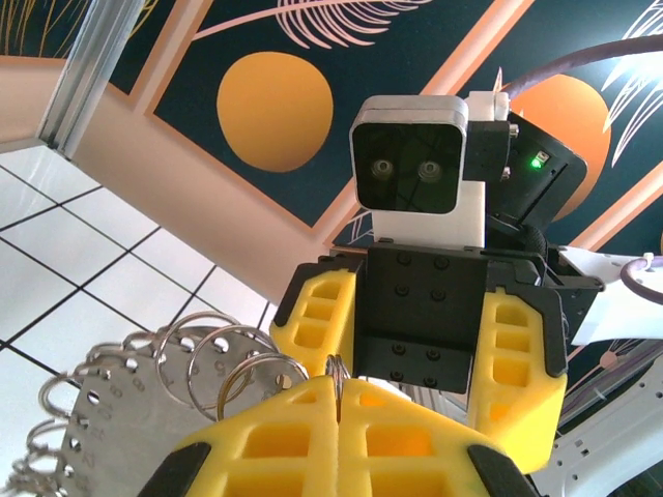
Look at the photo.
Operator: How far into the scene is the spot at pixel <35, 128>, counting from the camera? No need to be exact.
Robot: 61 cm
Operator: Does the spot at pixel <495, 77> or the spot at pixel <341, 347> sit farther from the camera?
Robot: The spot at pixel <495, 77>
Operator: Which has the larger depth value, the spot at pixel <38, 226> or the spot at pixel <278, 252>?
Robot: The spot at pixel <278, 252>
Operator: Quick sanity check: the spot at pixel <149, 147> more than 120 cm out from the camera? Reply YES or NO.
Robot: NO
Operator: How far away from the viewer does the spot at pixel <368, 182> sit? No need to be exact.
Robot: 17 cm
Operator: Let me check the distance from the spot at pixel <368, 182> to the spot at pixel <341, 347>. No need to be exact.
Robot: 7 cm
